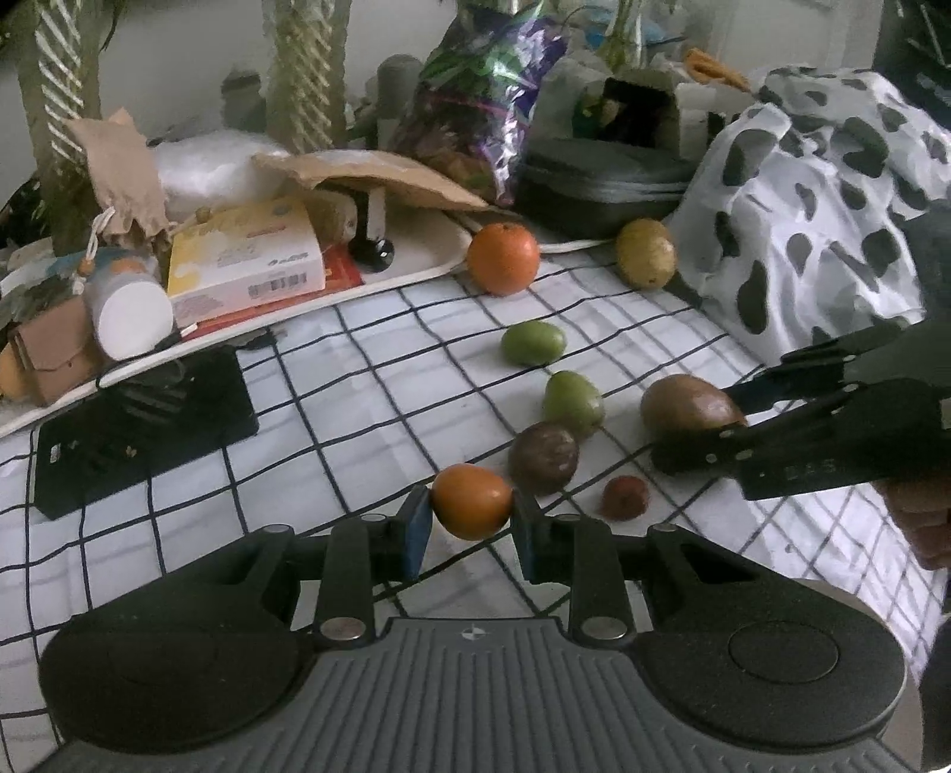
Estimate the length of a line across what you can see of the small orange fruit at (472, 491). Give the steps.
Actual size ≈ 2.5 cm
Opposite edges: (460, 538), (479, 466)
Apparent size = √((479 - 460)² + (538 - 466)²) = 74 px
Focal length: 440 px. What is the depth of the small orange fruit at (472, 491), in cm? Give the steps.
Distance = focal length × actual size / apparent size = 440 × 2.5 / 74 = 14.9 cm
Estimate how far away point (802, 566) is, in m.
0.179
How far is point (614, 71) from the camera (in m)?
0.470
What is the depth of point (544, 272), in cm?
34.1
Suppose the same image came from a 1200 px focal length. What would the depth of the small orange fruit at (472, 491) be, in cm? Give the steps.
Distance = focal length × actual size / apparent size = 1200 × 2.5 / 74 = 40.5 cm
